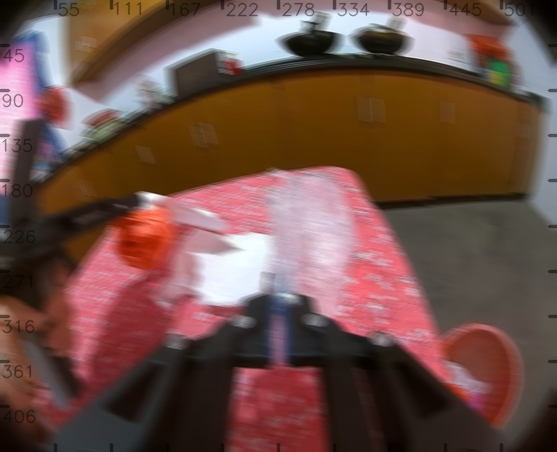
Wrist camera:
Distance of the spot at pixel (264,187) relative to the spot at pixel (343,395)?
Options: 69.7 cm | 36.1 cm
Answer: 36.1 cm
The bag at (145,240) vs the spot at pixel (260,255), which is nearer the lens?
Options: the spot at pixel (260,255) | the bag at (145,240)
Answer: the bag at (145,240)
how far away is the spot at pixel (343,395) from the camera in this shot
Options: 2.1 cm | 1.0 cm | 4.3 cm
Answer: 4.3 cm
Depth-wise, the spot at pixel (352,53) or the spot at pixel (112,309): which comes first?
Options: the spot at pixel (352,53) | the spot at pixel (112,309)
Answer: the spot at pixel (112,309)
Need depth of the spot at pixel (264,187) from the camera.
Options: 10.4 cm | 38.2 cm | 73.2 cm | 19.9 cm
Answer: 38.2 cm
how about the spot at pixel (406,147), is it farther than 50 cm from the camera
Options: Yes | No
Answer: Yes
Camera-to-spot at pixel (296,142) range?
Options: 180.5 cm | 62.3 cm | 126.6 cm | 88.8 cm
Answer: 88.8 cm
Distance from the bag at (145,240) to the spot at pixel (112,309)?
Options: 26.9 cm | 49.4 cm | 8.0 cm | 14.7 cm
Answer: 14.7 cm
